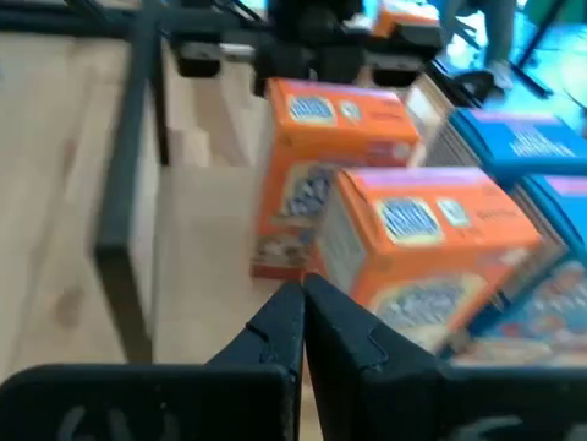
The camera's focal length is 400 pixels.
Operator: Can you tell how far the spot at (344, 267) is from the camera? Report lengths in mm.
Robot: roughly 166mm
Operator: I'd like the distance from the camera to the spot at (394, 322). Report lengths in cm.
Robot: roughly 17.7cm
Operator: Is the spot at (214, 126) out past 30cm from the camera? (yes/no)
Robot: yes
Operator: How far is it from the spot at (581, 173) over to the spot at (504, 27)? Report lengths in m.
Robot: roughly 3.295m
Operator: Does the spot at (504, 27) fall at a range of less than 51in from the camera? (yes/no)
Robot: no
